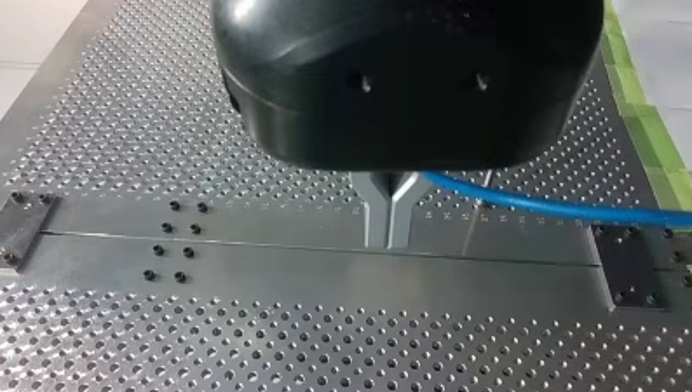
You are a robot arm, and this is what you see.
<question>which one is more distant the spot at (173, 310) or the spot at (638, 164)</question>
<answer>Farther: the spot at (638, 164)</answer>
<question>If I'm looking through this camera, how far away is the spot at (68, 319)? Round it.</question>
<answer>Around 48cm.</answer>
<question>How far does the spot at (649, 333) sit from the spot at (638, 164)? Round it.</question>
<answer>It's about 23cm.</answer>
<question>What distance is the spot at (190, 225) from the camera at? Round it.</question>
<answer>56cm.</answer>
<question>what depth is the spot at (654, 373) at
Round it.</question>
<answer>Its depth is about 46cm.</answer>
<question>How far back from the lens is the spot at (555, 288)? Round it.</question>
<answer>It's 51cm away.</answer>
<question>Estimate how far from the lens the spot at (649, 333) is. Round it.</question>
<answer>It's roughly 48cm from the lens.</answer>
